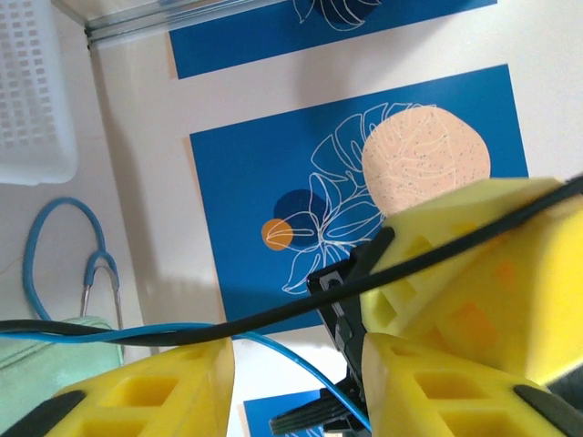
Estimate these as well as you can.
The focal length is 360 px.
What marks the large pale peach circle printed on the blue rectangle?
It is sprinkled with small dark specks.
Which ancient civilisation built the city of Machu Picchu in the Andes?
The Inca built Machu Picchu in the 15th century.
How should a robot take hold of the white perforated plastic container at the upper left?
It should grip the container firmly by its rim or side and keep it level so anything inside stays put.
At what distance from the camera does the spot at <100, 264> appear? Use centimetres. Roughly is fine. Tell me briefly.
I'd estimate 55 centimeters.
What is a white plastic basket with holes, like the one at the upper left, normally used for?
Holding and organising small items
